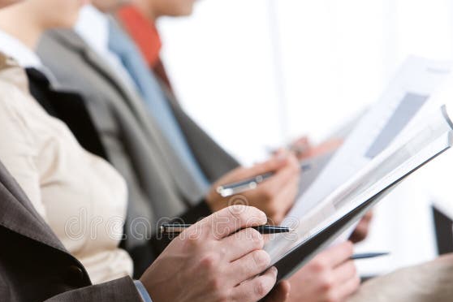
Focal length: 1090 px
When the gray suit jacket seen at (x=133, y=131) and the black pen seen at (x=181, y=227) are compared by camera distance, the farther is the gray suit jacket.
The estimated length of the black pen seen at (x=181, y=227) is 0.4 feet.
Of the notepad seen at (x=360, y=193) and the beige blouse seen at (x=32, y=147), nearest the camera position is the notepad.
